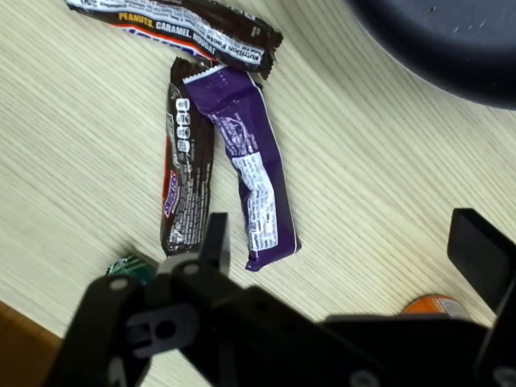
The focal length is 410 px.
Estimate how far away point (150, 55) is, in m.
0.263
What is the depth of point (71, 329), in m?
0.089
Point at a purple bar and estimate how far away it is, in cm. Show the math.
Position in the image: (225, 92)
Edge pixels: (216, 67), (280, 259)
Size in the image = sqrt((280 - 216)**2 + (259 - 67)**2) = 202 px
Real size ~ 13.6 cm
Depth = focal length * real size / size in the image = 410 * 13.6 / 202 = 27.6 cm
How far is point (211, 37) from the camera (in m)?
0.235
